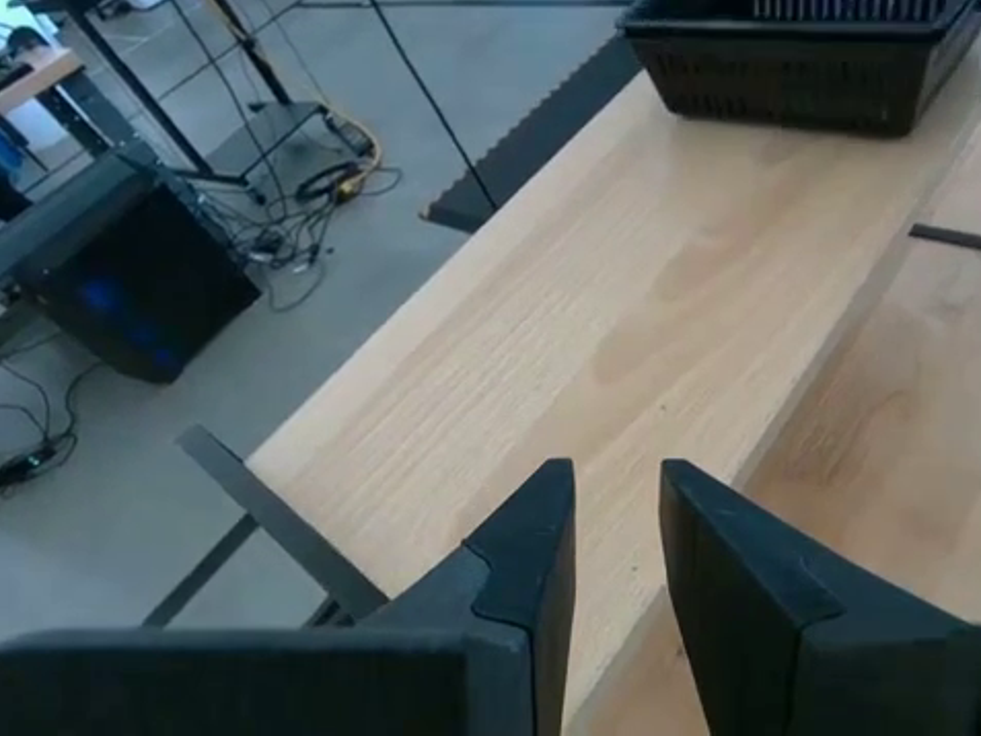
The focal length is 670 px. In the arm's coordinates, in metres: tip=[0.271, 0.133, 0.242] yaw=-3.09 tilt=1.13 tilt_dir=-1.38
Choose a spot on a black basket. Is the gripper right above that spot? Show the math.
Black basket: at (805, 60)
Going straight down, the gripper lands at: (705, 696)
Gap right in the image: about 0.092 m
Gap up in the image: about 0.252 m
Image right, in the arm's axes = (cos(yaw), sin(yaw)) = (cos(-3.09), sin(-3.09)) = (-0.999, -0.052)
Image up, in the arm's axes = (-sin(yaw), cos(yaw)) = (0.052, -0.999)
Move = gap right * image right + gap up * image up = 0.092 * (-0.999, -0.052) + 0.252 * (0.052, -0.999) = (-0.079, -0.257) m
Target = tip + move = (0.271, 0.133) + (-0.079, -0.257) = (0.192, -0.124) m
Distance to move = sqrt((-0.079)^2 + (-0.257)^2) = 0.269 m
Lined up (within 0.02 m)? 0.269 >= 0.02, so no
